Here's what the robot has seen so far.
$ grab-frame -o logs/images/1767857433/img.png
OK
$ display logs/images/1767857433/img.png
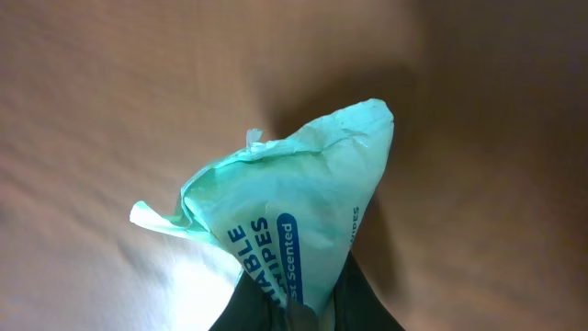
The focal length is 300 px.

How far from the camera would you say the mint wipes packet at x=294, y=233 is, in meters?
0.074m.

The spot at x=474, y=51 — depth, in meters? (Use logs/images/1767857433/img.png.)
0.139m.

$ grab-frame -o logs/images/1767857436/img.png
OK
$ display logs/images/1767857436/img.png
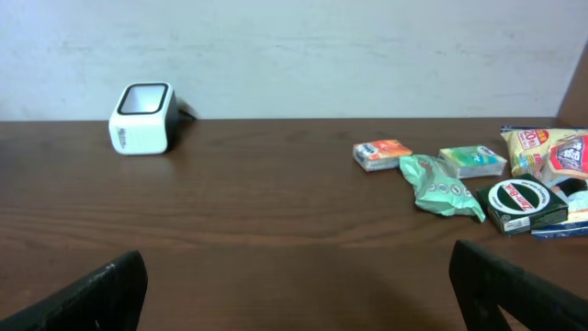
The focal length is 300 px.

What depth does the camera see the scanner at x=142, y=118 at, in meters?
0.451m.

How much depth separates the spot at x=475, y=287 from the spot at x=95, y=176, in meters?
0.360m.

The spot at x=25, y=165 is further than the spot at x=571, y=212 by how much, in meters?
0.147m.

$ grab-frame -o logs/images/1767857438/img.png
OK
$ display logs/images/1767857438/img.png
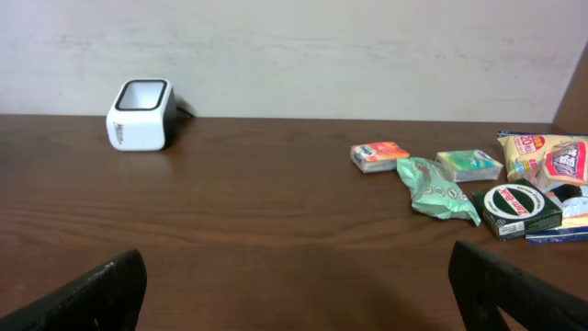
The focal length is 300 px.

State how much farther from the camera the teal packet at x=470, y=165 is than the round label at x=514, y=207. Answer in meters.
0.084m.

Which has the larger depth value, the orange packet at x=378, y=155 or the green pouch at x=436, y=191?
The orange packet.

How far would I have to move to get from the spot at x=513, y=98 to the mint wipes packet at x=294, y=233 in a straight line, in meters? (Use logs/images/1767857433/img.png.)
0.132m.

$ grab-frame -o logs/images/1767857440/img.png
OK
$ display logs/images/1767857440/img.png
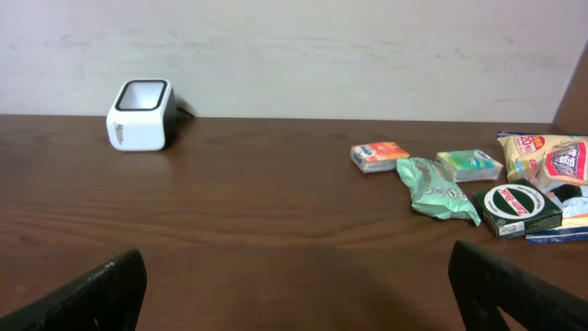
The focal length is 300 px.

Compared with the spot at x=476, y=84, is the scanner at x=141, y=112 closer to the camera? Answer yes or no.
Yes.

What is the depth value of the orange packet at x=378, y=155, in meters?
0.443m.

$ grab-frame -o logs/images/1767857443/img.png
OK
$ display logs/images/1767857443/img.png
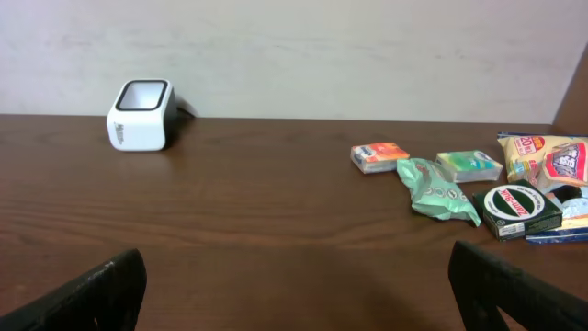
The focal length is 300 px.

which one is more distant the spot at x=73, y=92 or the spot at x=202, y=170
The spot at x=73, y=92.

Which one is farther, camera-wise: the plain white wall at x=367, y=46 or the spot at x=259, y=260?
The plain white wall at x=367, y=46.

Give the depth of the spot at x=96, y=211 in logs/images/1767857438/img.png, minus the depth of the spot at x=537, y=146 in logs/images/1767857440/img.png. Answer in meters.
-0.079m.

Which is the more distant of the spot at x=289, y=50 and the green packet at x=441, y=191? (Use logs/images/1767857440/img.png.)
The spot at x=289, y=50.

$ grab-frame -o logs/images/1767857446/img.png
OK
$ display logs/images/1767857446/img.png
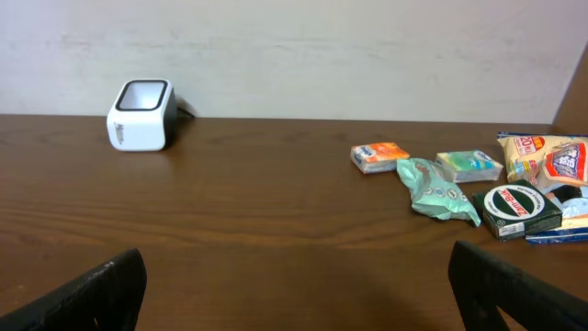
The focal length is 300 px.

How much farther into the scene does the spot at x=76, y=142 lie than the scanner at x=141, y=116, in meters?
0.071m.

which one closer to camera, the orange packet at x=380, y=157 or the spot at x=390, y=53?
The orange packet at x=380, y=157.

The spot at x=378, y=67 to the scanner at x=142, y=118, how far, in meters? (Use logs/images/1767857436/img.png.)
0.422m.

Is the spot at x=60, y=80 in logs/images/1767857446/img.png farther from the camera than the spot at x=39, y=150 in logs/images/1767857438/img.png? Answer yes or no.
Yes.

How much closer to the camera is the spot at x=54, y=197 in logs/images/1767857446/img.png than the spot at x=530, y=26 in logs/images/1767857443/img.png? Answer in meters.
0.138m.

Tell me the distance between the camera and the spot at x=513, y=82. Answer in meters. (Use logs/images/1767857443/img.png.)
0.577m.

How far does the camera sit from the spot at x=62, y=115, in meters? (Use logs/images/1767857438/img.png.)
0.617m.

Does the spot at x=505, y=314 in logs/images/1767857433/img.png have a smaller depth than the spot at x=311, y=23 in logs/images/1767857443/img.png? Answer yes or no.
Yes.

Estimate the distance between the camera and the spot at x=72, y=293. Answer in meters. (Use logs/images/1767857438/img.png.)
0.069m.

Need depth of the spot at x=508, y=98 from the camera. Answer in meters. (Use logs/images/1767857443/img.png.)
0.594m.

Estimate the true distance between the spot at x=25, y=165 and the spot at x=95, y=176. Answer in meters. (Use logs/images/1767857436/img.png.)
0.136m.

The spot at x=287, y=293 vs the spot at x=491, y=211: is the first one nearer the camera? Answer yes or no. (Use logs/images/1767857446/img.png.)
Yes.

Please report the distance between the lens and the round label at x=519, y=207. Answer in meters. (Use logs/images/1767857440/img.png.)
0.337m.

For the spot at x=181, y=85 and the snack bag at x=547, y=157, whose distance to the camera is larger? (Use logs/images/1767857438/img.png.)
The spot at x=181, y=85.

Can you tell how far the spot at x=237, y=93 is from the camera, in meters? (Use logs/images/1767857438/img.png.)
0.588m.

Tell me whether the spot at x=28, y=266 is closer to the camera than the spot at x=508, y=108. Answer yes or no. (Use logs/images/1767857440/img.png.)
Yes.

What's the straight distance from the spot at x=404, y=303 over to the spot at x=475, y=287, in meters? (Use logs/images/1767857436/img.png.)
0.207m.

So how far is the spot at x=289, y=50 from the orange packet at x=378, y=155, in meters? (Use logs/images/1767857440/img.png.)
0.257m.

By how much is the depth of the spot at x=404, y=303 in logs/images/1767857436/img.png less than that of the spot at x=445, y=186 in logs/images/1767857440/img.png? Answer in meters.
0.098m.

